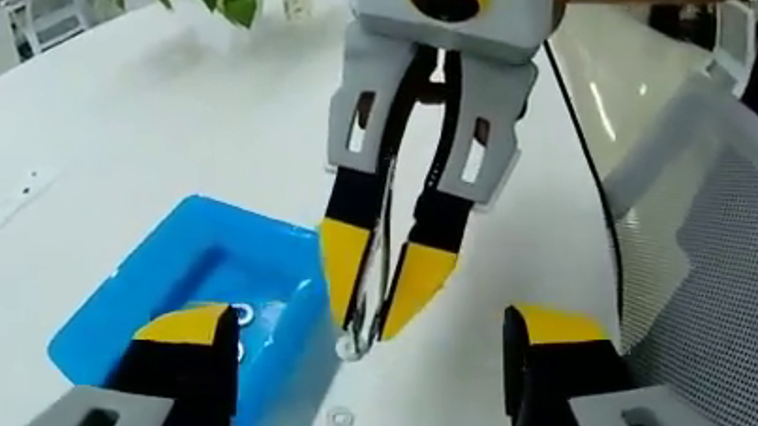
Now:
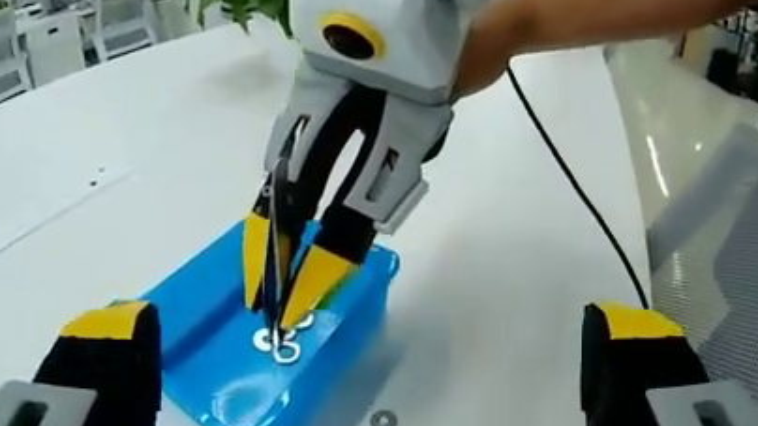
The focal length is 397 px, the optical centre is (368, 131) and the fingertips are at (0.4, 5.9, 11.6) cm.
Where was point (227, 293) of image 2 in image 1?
[174, 281]
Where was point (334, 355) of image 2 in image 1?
[285, 350]
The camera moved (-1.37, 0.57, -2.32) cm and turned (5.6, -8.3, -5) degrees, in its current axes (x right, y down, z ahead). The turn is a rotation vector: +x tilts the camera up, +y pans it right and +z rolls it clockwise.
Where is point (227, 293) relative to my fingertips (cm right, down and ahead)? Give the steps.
Same point in image 1: (174, 281)
Lens distortion: too large to triangulate
Depth by eye ~ 27.1 cm
Right of the camera ~ -10.7 cm
Down from the camera ~ 12.4 cm
From the fingertips = (right, down, depth) - fingertips = (-10.7, 12.4, 27.1) - (0.4, 5.9, 11.6) = (-11.1, 6.5, 15.5) cm
Between the fingers? no
